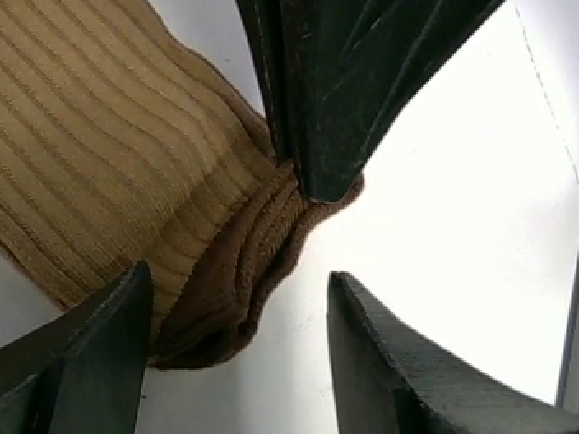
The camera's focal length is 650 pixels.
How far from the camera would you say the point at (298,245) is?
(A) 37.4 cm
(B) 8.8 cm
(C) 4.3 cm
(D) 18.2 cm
(D)
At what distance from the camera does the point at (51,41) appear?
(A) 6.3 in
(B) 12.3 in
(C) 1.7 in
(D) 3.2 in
(A)
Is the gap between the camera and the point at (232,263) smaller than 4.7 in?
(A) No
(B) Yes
(A)
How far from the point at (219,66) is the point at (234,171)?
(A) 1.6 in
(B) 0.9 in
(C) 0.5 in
(A)
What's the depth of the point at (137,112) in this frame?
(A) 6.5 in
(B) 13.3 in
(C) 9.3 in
(A)
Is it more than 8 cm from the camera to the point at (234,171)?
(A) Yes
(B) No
(A)
